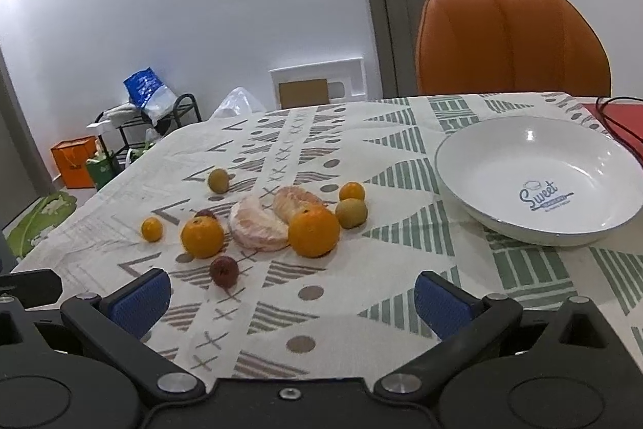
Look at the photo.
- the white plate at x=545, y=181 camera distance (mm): 308
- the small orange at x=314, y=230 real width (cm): 4.2
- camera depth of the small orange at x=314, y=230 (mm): 295
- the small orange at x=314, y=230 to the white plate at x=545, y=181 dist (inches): 9.0
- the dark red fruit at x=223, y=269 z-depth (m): 0.289
